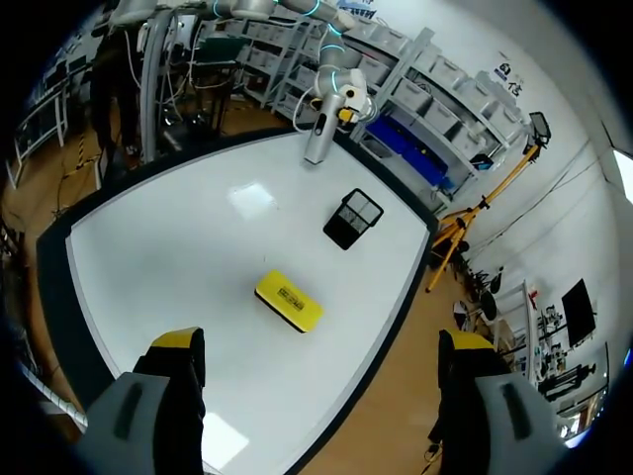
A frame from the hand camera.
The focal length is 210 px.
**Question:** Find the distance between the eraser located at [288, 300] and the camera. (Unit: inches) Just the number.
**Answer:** 12.3

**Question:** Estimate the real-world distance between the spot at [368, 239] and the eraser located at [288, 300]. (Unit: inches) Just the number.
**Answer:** 10.8

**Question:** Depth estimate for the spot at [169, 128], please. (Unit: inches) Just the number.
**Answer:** 40.3

